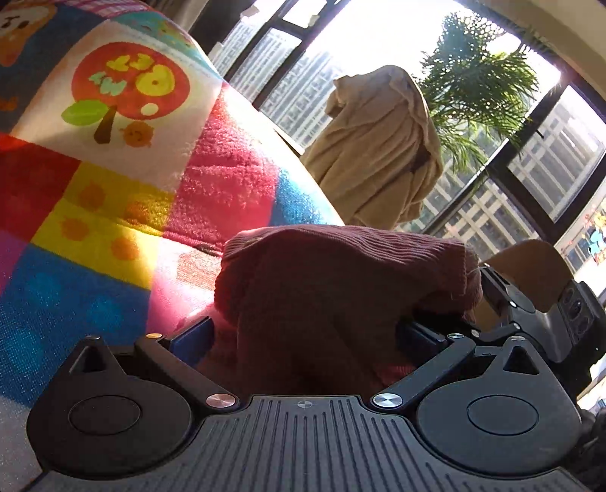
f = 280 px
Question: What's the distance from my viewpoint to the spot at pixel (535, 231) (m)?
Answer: roughly 1.430 m

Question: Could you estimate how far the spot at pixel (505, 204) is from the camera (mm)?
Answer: roughly 1541 mm

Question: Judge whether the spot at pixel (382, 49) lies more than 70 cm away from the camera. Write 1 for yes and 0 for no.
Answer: 1

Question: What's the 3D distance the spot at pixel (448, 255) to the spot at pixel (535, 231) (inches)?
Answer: roughly 78.2 in

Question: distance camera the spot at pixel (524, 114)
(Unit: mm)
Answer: roughly 1269 mm

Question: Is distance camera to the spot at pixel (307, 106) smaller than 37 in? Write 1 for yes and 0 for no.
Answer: 0

